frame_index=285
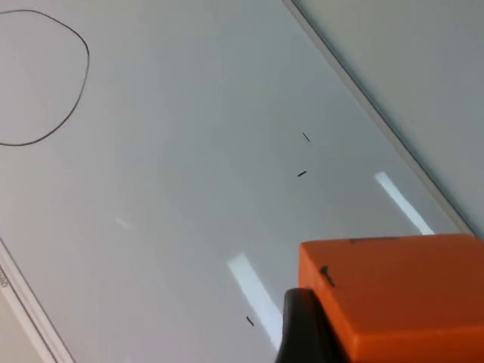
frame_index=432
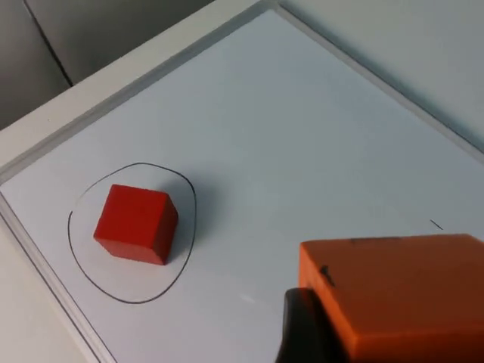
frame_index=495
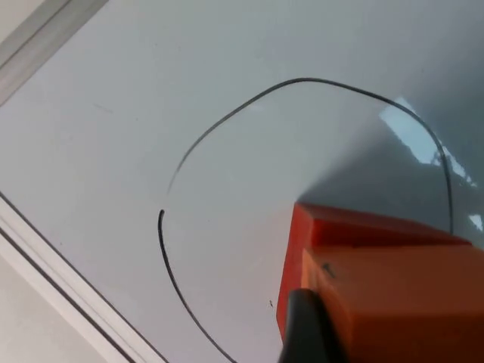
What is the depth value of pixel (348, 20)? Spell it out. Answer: twenty centimetres
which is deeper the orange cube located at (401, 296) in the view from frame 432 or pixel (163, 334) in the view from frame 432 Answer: pixel (163, 334) in the view from frame 432
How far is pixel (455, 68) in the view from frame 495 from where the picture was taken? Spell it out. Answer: twenty centimetres
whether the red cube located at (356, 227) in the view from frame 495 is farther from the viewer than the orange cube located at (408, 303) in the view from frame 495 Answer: yes
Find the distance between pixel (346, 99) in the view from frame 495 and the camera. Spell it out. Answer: twenty centimetres
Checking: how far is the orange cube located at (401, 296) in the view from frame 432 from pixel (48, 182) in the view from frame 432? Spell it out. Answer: forty-three centimetres
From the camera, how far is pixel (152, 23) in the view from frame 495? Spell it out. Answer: twenty centimetres
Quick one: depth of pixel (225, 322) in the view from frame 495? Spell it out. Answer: twenty centimetres
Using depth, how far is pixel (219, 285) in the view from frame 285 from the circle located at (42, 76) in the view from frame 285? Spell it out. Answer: twenty-four centimetres
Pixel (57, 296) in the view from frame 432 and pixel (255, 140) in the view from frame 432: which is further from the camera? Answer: pixel (255, 140) in the view from frame 432
